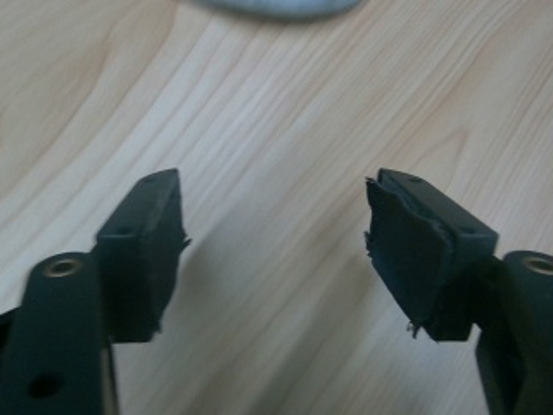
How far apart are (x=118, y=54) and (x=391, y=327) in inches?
5.47

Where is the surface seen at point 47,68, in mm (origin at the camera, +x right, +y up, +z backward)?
(-89, 54, -140)

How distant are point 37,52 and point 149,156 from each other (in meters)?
0.070

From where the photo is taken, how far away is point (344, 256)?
115mm

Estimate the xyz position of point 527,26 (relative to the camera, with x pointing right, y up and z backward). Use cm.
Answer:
(10.4, 7.5, -16.2)

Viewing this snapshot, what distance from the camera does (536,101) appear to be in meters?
0.145

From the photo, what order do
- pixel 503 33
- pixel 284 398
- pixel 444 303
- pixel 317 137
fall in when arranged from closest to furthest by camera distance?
pixel 444 303
pixel 284 398
pixel 317 137
pixel 503 33

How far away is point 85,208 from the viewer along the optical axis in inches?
4.58

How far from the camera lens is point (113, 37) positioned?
0.486 feet

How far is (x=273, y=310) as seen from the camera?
107 millimetres

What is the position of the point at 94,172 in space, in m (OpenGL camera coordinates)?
(-0.061, 0.012, -0.122)

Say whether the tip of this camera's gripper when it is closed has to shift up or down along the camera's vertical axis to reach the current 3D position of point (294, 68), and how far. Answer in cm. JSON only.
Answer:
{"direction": "up", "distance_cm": 5.6}

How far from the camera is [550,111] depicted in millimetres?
143

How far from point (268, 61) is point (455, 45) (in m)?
0.076

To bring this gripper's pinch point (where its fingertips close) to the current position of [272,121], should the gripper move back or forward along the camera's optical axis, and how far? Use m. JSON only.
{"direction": "forward", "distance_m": 0.023}

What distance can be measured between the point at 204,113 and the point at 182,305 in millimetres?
68

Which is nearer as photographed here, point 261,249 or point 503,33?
point 261,249

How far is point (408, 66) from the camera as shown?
0.490 ft

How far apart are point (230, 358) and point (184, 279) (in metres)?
0.026

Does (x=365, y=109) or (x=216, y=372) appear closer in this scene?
(x=216, y=372)

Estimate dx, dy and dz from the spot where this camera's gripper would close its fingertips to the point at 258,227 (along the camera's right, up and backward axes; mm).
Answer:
(-8, -4, -5)

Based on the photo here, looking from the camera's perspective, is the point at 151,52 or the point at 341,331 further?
the point at 151,52

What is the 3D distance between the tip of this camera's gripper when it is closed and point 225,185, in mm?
24

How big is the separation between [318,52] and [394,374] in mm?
117

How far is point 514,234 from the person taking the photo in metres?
0.122

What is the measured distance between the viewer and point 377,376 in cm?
10.2

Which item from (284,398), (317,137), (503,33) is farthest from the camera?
(503,33)
